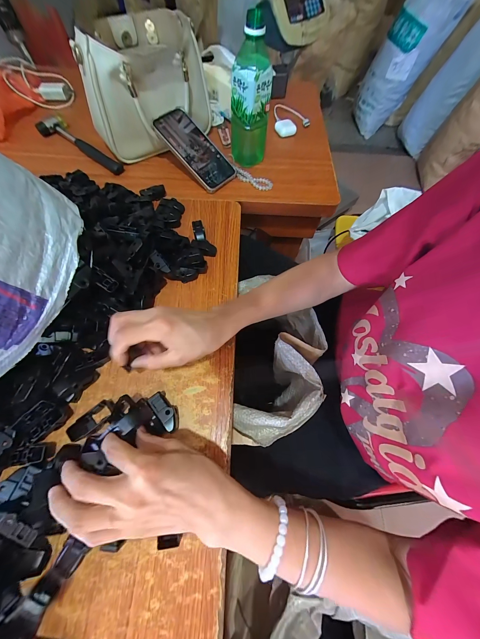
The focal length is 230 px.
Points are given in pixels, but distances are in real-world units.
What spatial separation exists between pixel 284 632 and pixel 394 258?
1.700 feet

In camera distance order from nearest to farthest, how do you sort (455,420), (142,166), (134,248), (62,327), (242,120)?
1. (455,420)
2. (62,327)
3. (134,248)
4. (242,120)
5. (142,166)

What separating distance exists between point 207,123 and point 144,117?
0.535 ft

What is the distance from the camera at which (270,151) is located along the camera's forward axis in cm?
51.5

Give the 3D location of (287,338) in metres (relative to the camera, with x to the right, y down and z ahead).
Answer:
(0.077, 0.030, 0.375)

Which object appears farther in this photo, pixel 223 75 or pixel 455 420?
pixel 223 75

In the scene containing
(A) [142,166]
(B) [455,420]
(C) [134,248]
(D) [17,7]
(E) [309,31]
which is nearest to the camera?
(B) [455,420]

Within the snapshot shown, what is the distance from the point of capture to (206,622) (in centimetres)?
22.7

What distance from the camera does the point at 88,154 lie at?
490mm

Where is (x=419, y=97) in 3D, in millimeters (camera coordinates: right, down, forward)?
(1015, -1255, 1290)

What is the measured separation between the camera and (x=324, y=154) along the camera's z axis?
51.9 cm

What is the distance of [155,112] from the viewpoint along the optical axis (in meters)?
0.446

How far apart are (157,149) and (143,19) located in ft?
0.627

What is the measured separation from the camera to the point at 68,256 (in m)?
0.264

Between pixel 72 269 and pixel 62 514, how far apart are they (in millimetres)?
231

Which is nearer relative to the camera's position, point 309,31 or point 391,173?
point 309,31

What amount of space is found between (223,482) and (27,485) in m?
0.215

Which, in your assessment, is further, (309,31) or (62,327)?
(309,31)

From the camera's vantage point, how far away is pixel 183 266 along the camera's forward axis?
0.365 m

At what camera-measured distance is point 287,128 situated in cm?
52.5

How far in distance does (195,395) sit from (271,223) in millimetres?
400

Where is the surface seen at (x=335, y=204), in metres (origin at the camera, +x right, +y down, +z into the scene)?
(0.189, -0.230, 0.457)

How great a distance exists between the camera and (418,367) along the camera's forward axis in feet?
0.713
